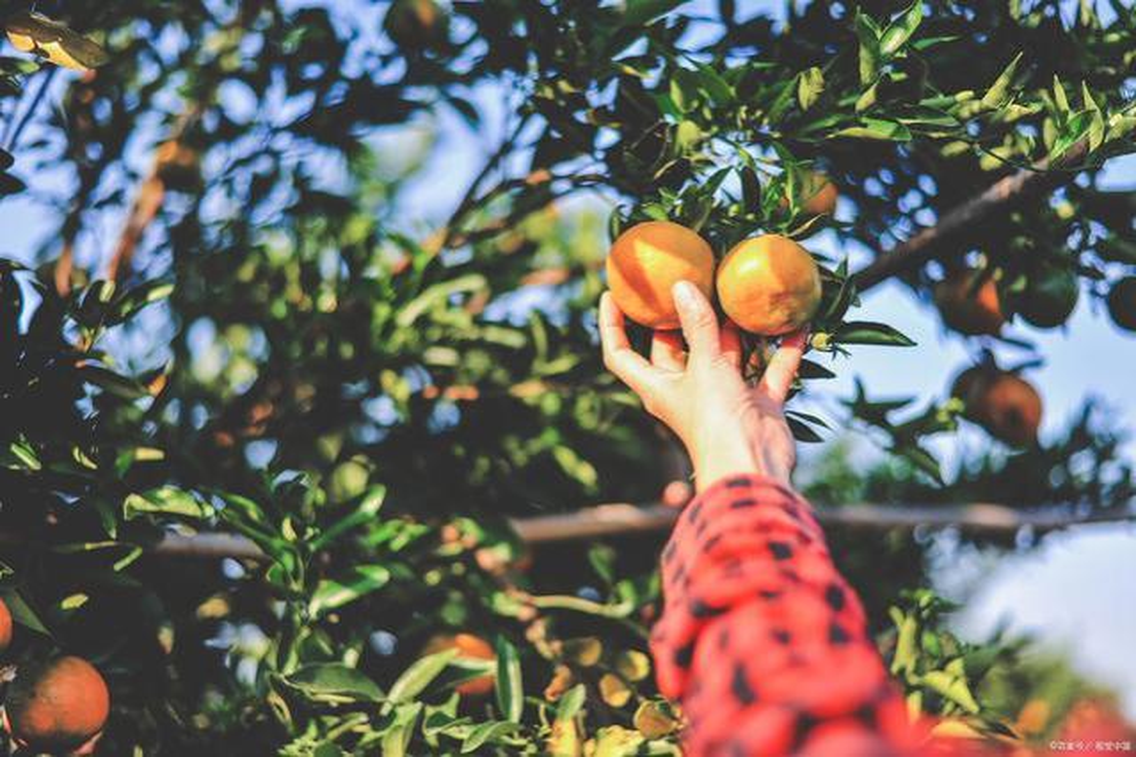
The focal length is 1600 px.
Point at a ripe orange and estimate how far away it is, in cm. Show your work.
Position in the image: (656, 270)
Edge pixels: (619, 308), (696, 233)
Size in the image = √((696 − 619)² + (308 − 233)²) = 107 px
Real size ≈ 6.3 cm
Depth = focal length × real size / size in the image = 1600 × 6.3 / 107 = 94.2 cm
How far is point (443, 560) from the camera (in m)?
1.212
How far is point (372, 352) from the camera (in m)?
1.248
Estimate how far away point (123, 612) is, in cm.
110.8
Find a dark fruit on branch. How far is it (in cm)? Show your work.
Position in the image: (1000, 404)
Edge pixels: (959, 375), (1037, 430)
Size in the image = √((1037 − 959)² + (430 − 375)²) = 95 px
Real size ≈ 7.2 cm
Depth = focal length × real size / size in the image = 1600 × 7.2 / 95 = 121.3 cm
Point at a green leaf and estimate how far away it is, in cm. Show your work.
Position in the image: (333, 683)
Edge pixels: (281, 676), (381, 690)
Size in the image = √((381 − 281)² + (690 − 676)²) = 101 px
Real size ≈ 6.6 cm
Depth = focal length × real size / size in the image = 1600 × 6.6 / 101 = 104.6 cm
